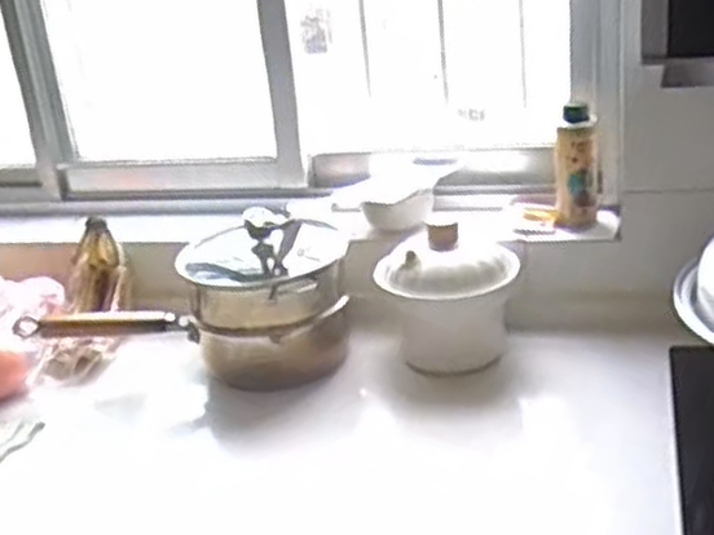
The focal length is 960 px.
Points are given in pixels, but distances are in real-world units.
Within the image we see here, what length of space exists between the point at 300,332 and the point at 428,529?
0.311m

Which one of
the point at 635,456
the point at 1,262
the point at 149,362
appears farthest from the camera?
the point at 1,262

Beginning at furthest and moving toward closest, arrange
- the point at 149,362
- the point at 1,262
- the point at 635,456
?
the point at 1,262 → the point at 149,362 → the point at 635,456

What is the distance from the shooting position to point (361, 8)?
144.3 centimetres

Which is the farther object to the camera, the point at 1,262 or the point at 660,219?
the point at 1,262

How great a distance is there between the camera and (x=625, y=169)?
1.225m

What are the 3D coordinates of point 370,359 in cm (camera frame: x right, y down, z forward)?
(1.8, 12.2, 126.8)

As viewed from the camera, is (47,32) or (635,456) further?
(47,32)

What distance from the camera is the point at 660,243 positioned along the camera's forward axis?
123.8 centimetres

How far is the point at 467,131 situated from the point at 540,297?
316mm

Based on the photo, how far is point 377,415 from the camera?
1274 millimetres

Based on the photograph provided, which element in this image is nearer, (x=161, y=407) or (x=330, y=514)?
(x=330, y=514)

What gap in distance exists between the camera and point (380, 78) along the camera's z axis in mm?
1480

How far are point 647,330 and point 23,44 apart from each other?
1022mm

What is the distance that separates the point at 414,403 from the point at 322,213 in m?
0.332

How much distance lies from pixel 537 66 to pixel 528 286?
36.9 cm

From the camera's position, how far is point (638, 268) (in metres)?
1.251

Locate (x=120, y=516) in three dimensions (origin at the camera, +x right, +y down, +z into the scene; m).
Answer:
(-0.292, 0.309, 1.209)

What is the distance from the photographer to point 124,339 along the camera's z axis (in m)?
1.355

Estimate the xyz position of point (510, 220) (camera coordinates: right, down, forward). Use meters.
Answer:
(0.212, -0.065, 1.326)

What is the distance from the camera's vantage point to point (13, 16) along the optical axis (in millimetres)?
1491

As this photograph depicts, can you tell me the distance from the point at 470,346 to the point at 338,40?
509 millimetres

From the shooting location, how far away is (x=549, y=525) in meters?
1.218
